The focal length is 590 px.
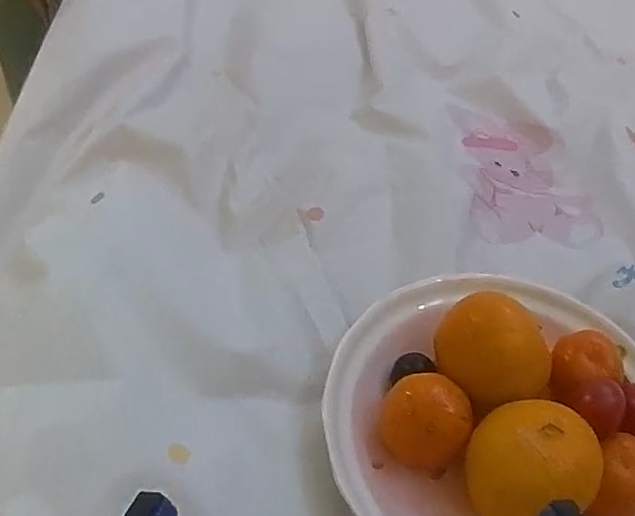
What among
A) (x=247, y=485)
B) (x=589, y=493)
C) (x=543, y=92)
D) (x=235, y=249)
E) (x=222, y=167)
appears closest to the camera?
(x=589, y=493)

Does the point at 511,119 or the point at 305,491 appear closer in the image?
the point at 305,491

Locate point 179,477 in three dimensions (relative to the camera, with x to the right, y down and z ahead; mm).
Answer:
(-61, 94, 239)

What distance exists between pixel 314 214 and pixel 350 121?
106 millimetres

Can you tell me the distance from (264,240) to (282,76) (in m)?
0.18

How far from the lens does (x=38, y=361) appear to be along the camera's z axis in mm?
276

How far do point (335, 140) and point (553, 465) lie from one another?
27.6 cm

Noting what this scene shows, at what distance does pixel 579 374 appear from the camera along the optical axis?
0.28 m

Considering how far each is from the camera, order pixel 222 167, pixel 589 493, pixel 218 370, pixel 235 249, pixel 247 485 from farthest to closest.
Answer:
pixel 222 167 → pixel 235 249 → pixel 218 370 → pixel 247 485 → pixel 589 493

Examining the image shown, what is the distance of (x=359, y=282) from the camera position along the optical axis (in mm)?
332

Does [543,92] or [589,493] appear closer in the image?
[589,493]

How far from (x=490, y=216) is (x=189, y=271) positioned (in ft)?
0.66

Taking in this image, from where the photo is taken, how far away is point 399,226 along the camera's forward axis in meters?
0.36

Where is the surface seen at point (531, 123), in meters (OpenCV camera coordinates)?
(0.177, -0.118, 0.465)

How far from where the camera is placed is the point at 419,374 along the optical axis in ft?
0.87

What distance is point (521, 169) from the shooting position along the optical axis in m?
0.43

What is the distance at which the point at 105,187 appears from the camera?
35.7 centimetres

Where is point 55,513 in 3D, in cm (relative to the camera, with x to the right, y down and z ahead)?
(-11.6, 10.6, 22.0)

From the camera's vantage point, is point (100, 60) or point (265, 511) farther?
point (100, 60)

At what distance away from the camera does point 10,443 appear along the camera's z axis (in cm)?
24.5

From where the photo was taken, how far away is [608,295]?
34.3 centimetres

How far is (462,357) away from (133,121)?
270 millimetres

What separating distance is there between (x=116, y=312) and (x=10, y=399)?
0.07 metres
